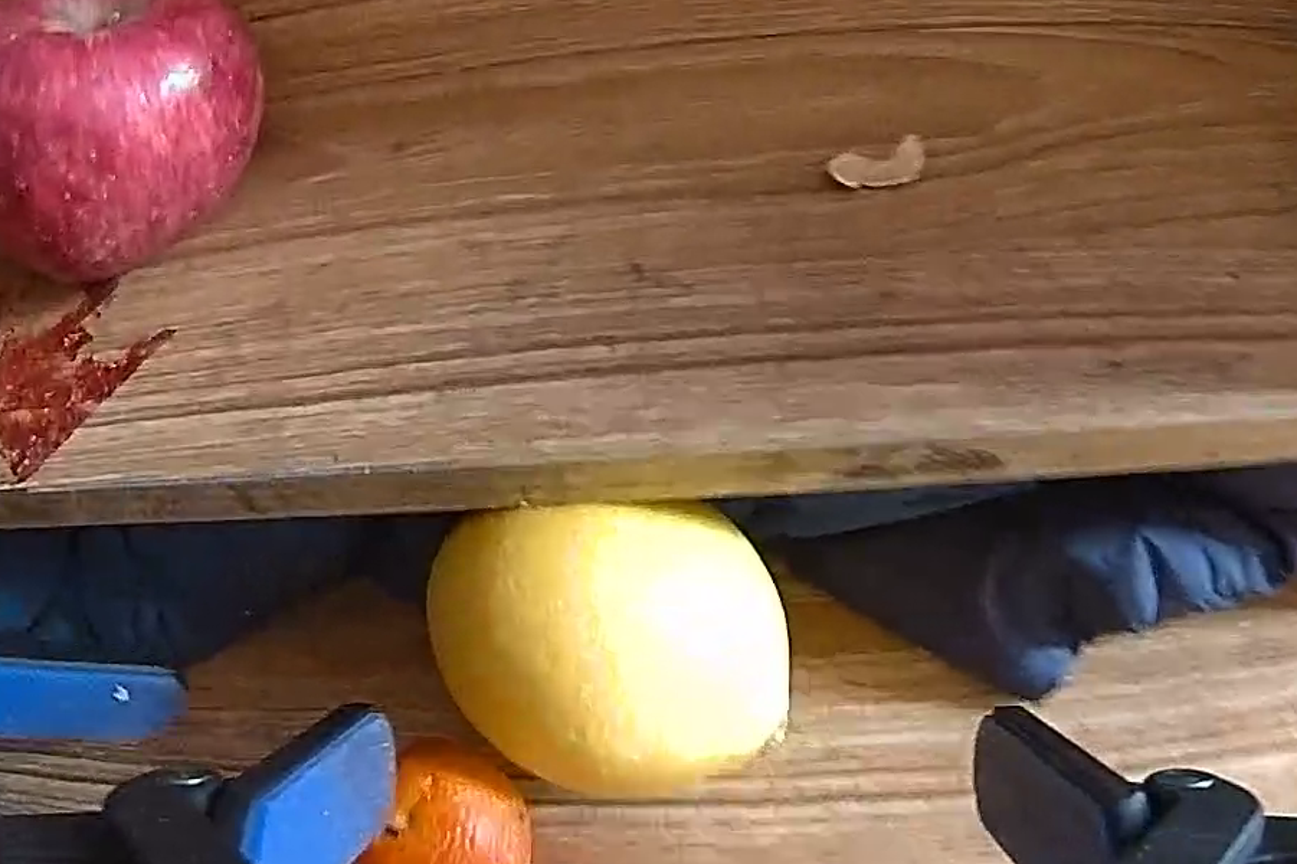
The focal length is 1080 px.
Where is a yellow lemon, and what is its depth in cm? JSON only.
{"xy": [612, 644], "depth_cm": 16.2}
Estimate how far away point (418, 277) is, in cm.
18.3
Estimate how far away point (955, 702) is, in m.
0.195
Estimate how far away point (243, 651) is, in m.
0.221
